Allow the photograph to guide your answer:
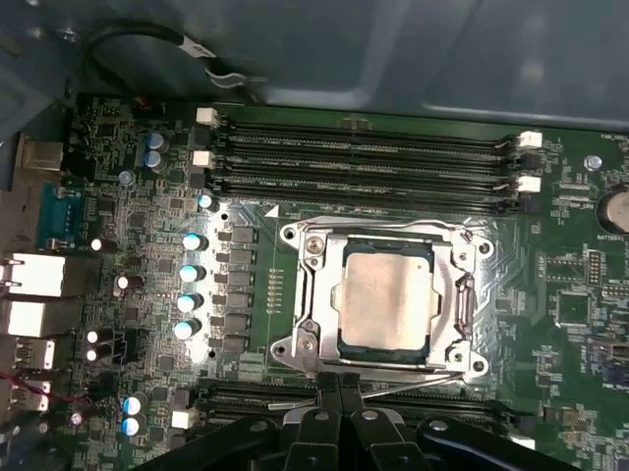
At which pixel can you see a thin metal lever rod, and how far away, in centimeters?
(418,382), 18.2 centimeters

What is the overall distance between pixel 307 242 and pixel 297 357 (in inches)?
2.12

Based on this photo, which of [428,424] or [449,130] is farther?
[449,130]

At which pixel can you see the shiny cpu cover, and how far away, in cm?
[459, 295], 18.1 cm

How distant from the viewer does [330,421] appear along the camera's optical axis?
107 millimetres

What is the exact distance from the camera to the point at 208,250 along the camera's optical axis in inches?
7.38

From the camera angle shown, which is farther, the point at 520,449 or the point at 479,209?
the point at 479,209

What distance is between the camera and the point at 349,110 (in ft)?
0.630

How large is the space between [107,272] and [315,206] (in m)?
0.105

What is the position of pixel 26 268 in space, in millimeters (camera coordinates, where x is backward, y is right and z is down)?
(-158, -117, 12)

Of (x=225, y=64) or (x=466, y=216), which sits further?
(x=466, y=216)

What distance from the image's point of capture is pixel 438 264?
0.180m

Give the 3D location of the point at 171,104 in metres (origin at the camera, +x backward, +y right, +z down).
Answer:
(-0.193, -0.070, -0.067)

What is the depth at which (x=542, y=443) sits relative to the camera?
182 millimetres

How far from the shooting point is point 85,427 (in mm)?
182

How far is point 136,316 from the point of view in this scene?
18.5 cm

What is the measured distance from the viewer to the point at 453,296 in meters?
0.180

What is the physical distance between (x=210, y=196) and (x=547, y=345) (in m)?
0.175

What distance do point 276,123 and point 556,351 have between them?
0.572ft
